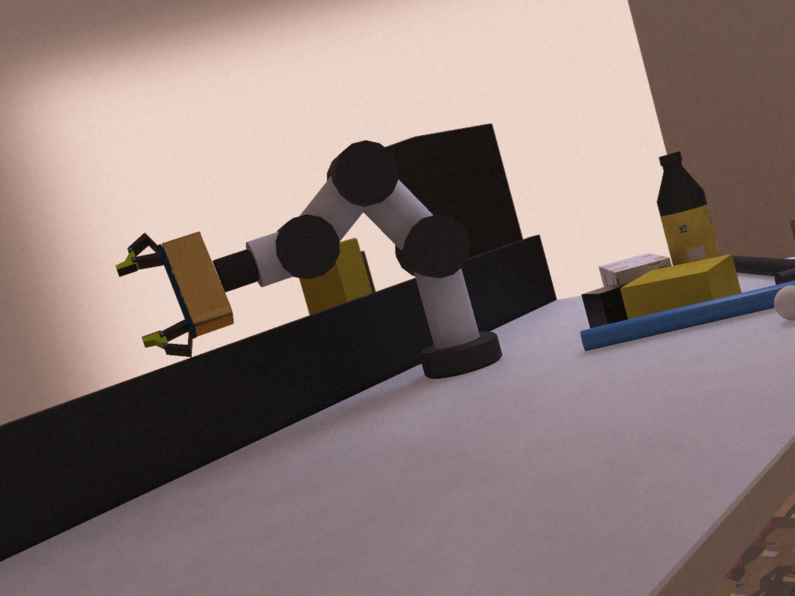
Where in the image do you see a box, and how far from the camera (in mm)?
[681,286], 1169 mm

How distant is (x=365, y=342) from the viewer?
133.9cm

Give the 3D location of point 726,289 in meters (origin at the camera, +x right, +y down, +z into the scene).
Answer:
(0.410, -0.011, 1.199)

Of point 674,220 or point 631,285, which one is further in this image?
point 674,220

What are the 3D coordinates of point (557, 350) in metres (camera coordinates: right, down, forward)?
(0.201, 0.066, 1.208)

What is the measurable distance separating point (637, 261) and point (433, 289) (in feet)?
1.047

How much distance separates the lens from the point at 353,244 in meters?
2.393

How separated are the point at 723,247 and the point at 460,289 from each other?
15.857 ft

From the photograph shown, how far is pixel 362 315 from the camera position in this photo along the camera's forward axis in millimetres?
1343

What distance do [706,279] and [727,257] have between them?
98mm

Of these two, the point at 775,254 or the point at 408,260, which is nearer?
the point at 408,260

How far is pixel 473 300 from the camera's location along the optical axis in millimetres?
1541

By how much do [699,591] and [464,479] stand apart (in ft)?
0.885

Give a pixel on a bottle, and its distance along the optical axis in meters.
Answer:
(685, 214), 1.305 meters

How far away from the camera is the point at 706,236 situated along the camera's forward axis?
130.8 centimetres

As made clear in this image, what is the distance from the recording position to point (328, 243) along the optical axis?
121.3 centimetres

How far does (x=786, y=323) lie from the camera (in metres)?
0.991

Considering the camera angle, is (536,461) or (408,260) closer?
(536,461)

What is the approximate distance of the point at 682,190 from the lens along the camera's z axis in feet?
4.283
